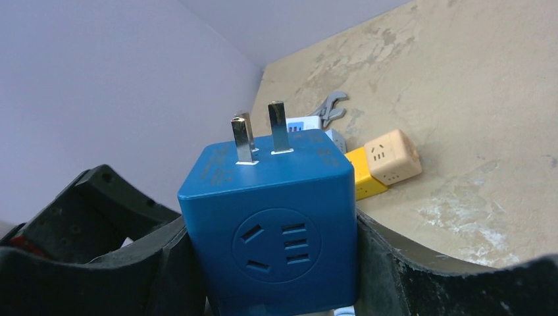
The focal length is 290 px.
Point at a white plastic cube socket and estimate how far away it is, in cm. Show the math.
Position in the image: (392, 155)
Edge pixels: (368, 166), (415, 148)
Span in the image = √((415 - 368)² + (166 - 148)²) = 50 px
Physical span ≈ 6.9 cm
Depth = focal length × physical span / span in the image = 290 × 6.9 / 50 = 40.0 cm
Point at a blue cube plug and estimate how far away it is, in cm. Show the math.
Position in the image: (266, 193)
Edge pixels: (183, 214), (355, 204)
Span in the image = √((355 - 183)² + (214 - 204)²) = 172 px
Physical span ≈ 5.6 cm
Depth = focal length × physical span / span in the image = 290 × 5.6 / 172 = 9.4 cm
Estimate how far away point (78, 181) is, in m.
0.174
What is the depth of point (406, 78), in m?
0.508
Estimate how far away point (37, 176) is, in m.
0.500
